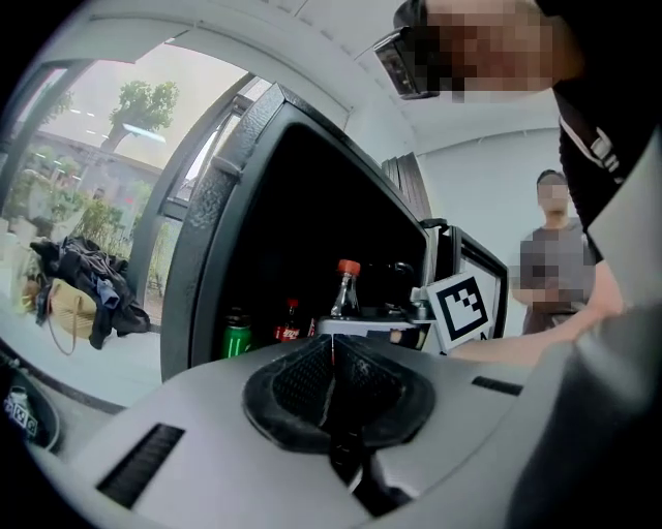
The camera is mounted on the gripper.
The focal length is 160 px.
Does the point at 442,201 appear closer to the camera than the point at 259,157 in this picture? No
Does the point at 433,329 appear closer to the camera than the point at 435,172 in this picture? Yes
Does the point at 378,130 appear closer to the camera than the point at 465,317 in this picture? No
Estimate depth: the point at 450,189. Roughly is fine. Around 132cm
